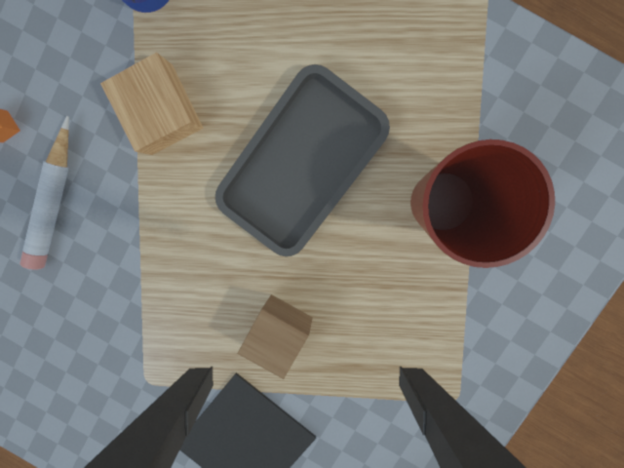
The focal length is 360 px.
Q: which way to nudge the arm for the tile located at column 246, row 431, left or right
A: Left
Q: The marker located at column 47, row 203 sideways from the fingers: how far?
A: Left by 209 millimeters
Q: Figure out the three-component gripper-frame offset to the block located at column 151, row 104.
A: Left by 114 millimeters / up by 132 millimeters / forward by 152 millimeters
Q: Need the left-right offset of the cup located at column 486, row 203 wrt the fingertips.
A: Right by 129 millimeters
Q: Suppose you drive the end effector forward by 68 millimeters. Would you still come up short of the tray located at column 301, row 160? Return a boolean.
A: True
